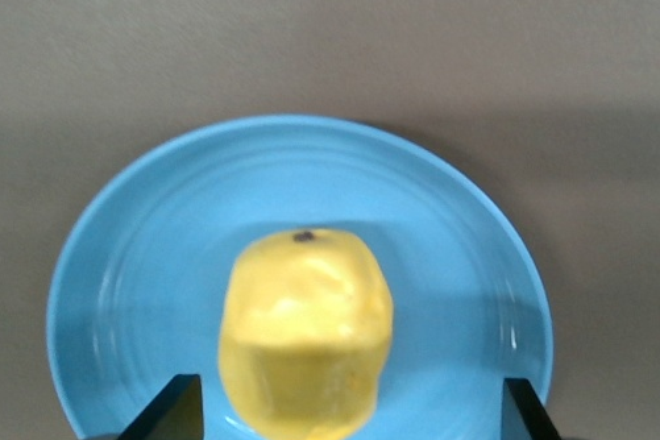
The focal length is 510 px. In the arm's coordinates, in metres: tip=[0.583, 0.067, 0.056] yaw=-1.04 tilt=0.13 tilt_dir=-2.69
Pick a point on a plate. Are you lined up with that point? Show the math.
Plate: at (125, 281)
Where the gripper would land: (359, 367)
Error right in the picture ~ -0.098 m
Error up in the picture ~ 0.017 m
Picture right, in the arm's axes = (cos(yaw), sin(yaw)) = (cos(-1.04), sin(-1.04)) = (0.506, -0.862)
Picture up, in the arm's axes = (-sin(yaw), cos(yaw)) = (0.862, 0.506)
Move = error right * picture right + error up * picture up = -0.098 * (0.506, -0.862) + 0.017 * (0.862, 0.506) = (-0.035, 0.093) m
New position = tip + move = (0.583, 0.067) + (-0.035, 0.093) = (0.548, 0.160) m
Length of the move = sqrt((-0.035)**2 + 0.093**2) = 0.099 m
Lined up (within 0.02 m)? 0.099 >= 0.02, so no
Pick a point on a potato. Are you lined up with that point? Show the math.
Potato: at (306, 333)
Where the gripper would land: (359, 367)
Error right in the picture ~ -0.017 m
Error up in the picture ~ 0.016 m
Picture right, in the arm's axes = (cos(yaw), sin(yaw)) = (cos(-1.04), sin(-1.04)) = (0.506, -0.862)
Picture up, in the arm's axes = (-sin(yaw), cos(yaw)) = (0.862, 0.506)
Move = error right * picture right + error up * picture up = -0.017 * (0.506, -0.862) + 0.016 * (0.862, 0.506) = (0.005, 0.023) m
New position = tip + move = (0.583, 0.067) + (0.005, 0.023) = (0.588, 0.090) m
Length of the move = sqrt(0.005**2 + 0.023**2) = 0.024 m
Lined up (within 0.02 m)? 0.024 >= 0.02, so no
